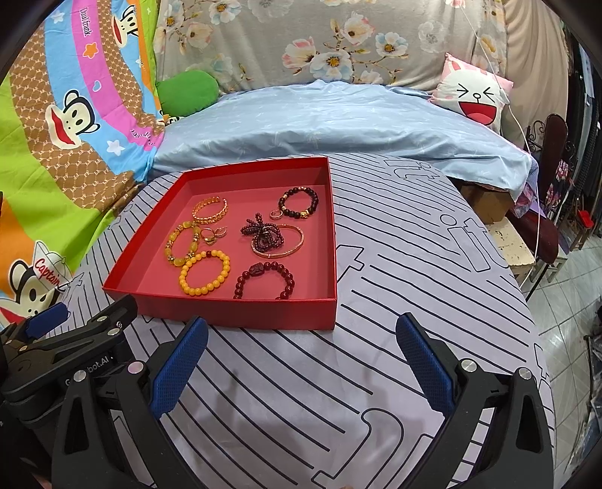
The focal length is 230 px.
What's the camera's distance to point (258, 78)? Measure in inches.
That's 38.3 inches.
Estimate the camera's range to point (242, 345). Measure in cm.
It's 18.9 centimeters away.
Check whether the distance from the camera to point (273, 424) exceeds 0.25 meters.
No.
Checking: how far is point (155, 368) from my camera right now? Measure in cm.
Around 6.0 centimeters.
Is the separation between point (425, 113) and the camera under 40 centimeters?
No.
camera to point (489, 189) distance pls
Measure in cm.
Close to 45.3 centimeters.
